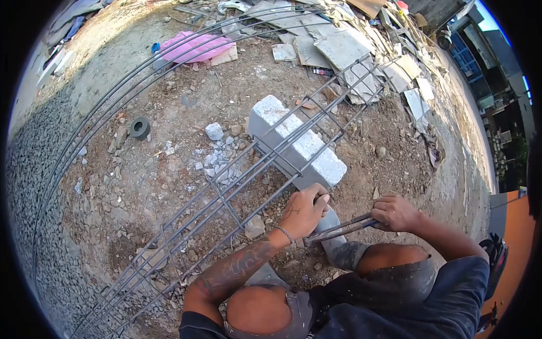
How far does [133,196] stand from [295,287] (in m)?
0.688

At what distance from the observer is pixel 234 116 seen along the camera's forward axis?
619 millimetres

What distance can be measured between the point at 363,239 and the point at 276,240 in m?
0.524

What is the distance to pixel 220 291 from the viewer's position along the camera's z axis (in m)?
0.237

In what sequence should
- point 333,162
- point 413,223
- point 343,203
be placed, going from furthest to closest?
point 343,203
point 333,162
point 413,223

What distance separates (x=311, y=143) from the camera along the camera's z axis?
421 mm

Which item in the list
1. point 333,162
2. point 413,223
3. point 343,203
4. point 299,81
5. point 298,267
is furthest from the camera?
point 299,81

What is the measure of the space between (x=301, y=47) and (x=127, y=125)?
2.796 ft

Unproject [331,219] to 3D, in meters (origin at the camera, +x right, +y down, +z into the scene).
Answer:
(0.201, 0.166, 0.541)

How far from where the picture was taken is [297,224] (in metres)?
0.287

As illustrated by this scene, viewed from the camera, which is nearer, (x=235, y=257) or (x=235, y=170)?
(x=235, y=257)

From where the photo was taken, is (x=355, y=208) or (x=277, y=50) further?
(x=277, y=50)

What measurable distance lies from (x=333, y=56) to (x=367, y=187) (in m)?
0.605

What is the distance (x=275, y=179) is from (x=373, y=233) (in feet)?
1.568

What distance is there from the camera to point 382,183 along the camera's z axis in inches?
25.95

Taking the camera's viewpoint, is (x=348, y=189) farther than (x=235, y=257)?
Yes

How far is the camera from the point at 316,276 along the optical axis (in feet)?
1.779

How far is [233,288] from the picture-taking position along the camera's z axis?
0.248 meters

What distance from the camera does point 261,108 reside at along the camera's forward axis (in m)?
0.420

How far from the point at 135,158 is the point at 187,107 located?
28.6cm

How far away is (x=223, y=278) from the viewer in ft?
0.818

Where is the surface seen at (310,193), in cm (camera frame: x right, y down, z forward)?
(7.4, 4.4, 31.8)

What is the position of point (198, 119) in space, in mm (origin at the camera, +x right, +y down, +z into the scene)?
(-271, -187, 597)
